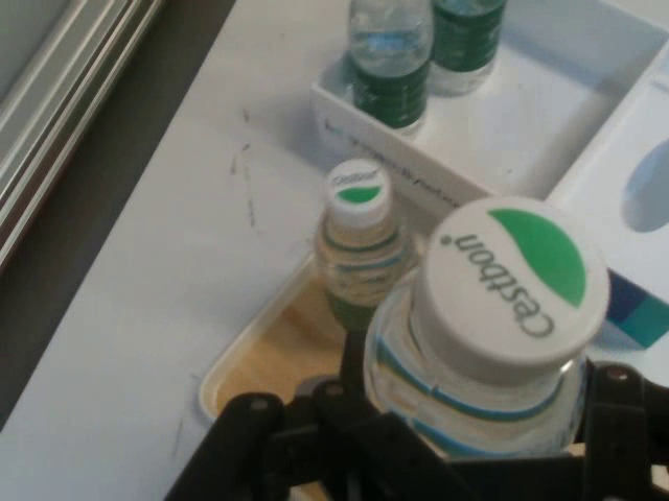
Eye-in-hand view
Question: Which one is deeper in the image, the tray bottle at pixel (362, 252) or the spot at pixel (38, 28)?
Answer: The spot at pixel (38, 28).

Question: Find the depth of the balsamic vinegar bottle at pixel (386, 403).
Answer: Not found.

